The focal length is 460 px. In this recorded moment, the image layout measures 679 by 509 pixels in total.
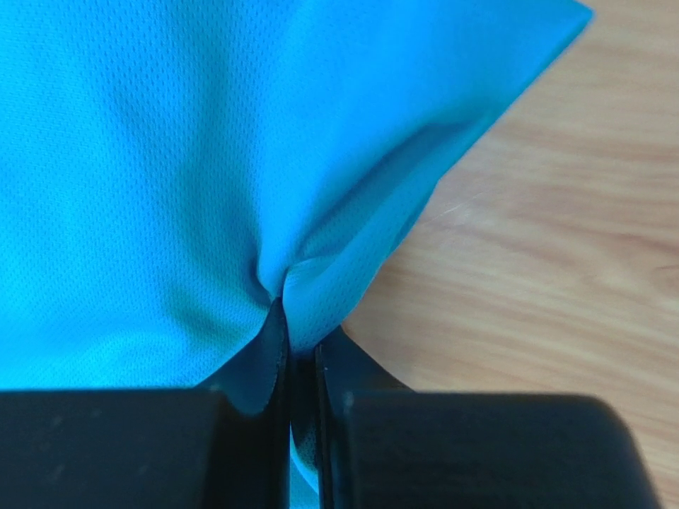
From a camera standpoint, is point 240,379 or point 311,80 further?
point 311,80

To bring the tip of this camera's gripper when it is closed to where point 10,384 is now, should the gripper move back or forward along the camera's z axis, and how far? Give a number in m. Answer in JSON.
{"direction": "forward", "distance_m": 0.020}

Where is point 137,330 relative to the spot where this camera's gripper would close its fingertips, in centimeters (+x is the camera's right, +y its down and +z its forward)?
(-6.0, 1.0, 0.7)

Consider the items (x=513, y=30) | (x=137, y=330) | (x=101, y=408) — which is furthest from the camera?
(x=137, y=330)

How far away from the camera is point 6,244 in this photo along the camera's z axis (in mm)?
148

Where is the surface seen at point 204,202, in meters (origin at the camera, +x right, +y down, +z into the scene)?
(-0.043, -0.017, 0.143)

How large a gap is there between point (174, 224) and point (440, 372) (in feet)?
0.346

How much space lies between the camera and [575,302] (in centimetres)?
15.2

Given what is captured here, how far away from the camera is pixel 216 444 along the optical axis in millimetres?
35

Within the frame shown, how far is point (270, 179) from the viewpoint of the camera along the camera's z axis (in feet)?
0.467

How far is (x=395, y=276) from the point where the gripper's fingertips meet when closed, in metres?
0.031

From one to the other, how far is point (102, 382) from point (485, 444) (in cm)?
16.8

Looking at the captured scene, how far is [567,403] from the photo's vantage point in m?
0.034

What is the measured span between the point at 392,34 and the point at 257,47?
0.126ft

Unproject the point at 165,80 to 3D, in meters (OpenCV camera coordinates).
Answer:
(-0.051, -0.051, 0.129)

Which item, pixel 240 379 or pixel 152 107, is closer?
pixel 240 379

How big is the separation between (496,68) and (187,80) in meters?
0.087

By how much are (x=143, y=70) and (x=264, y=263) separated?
0.068m

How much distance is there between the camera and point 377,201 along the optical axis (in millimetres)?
139

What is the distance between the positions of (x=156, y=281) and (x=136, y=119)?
52mm

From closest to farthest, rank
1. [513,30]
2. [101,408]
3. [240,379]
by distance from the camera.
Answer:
[101,408] → [240,379] → [513,30]

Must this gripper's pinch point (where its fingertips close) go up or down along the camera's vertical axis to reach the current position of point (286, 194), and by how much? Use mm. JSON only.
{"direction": "up", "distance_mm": 35}

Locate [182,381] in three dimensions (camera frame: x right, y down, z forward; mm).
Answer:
(-57, 46, 162)

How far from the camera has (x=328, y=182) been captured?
13.2 centimetres

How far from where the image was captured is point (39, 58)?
129mm

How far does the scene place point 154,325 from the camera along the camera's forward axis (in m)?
0.154
